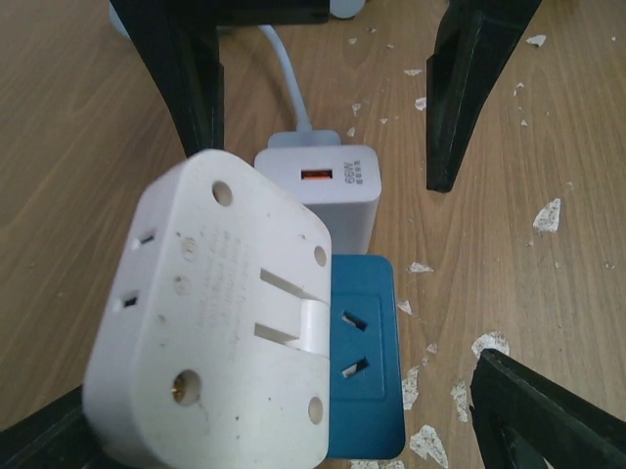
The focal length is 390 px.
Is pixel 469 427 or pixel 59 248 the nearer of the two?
pixel 469 427

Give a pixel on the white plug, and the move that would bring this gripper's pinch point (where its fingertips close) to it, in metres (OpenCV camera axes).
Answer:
(216, 323), offset (-0.018, -0.018, -0.024)

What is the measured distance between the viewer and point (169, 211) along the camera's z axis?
0.227 feet

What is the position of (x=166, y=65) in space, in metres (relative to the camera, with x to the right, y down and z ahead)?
(-0.046, -0.055, 0.121)

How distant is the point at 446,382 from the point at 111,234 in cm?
20.9

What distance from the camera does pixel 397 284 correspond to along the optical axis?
0.691ft

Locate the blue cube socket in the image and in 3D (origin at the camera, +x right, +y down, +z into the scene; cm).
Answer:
(367,362), at (1.6, 3.5, 10.8)

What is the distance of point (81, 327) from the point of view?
0.680 feet

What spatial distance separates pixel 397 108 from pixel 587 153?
0.419ft

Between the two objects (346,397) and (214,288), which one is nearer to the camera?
(214,288)

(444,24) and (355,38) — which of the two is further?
(355,38)

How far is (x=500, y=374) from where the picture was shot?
0.079m

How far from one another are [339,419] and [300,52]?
0.296 metres

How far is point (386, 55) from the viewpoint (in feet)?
1.011

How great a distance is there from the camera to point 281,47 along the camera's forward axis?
281 millimetres

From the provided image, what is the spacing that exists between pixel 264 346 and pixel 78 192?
0.233m

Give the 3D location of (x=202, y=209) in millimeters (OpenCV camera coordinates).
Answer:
(-21, -6, 75)

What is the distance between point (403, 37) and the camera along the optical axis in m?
0.319

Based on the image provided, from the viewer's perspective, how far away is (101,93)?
0.303 m
